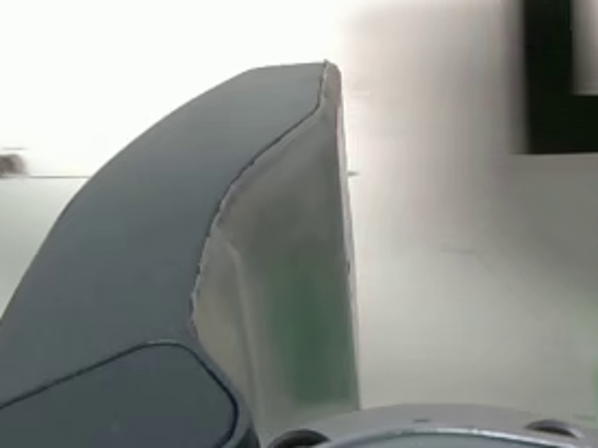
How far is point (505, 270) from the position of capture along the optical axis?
0.865 feet

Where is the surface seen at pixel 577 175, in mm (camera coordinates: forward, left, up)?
(238, -79, 14)

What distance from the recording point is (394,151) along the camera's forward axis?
0.246 meters

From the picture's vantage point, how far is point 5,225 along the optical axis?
29.9 cm

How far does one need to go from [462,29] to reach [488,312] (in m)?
0.099

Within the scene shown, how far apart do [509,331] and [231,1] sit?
0.139m

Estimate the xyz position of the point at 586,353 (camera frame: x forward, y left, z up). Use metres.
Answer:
(0.277, -0.093, -0.042)

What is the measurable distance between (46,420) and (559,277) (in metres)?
0.213

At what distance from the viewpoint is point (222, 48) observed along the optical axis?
0.238m

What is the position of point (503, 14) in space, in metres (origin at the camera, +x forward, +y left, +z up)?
(0.214, -0.053, 0.054)

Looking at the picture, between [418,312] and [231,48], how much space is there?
0.107 metres

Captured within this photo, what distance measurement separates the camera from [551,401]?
11.51 inches

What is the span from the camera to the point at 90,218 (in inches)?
3.66

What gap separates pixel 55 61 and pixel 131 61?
0.025m

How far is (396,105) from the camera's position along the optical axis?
0.777ft

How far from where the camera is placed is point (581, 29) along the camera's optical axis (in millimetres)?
212

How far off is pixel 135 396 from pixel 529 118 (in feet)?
0.593

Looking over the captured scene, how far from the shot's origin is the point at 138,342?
7.8 cm
